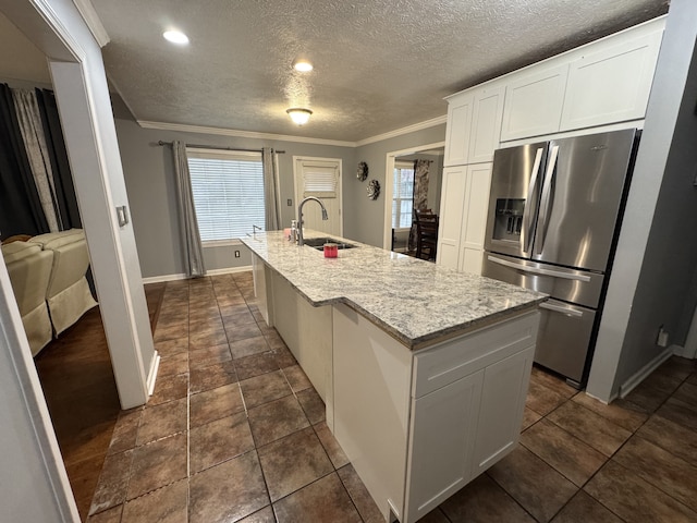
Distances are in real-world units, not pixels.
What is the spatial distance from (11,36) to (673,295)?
17.4ft

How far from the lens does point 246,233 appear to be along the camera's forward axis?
16.9 feet

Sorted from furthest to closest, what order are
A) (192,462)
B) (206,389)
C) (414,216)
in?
(414,216)
(206,389)
(192,462)

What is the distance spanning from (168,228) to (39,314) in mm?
2307

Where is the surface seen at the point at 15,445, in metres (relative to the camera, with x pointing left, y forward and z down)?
(0.86, 0.73, 0.47)

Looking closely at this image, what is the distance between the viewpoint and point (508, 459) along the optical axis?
148 centimetres

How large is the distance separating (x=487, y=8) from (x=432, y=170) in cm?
550

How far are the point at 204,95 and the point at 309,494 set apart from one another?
11.7 ft

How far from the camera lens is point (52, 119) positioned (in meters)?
3.24

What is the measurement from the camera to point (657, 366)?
2248 millimetres

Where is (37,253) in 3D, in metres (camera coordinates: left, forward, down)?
(2.40, 2.18, -0.06)

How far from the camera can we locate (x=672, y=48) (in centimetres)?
149

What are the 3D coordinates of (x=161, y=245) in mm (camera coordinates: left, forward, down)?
(2948, 4465, -249)

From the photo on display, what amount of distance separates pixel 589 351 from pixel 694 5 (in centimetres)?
195

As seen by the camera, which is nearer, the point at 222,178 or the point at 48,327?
the point at 48,327

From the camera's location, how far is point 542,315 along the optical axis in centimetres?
213

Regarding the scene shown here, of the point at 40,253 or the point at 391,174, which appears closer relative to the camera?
the point at 40,253

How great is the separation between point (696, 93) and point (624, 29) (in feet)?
1.81

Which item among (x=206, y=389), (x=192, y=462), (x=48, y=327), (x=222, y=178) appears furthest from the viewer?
(x=222, y=178)

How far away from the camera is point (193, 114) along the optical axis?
3701 millimetres

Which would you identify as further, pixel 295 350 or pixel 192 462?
pixel 295 350

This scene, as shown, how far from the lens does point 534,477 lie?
54.4 inches

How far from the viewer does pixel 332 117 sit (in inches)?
151
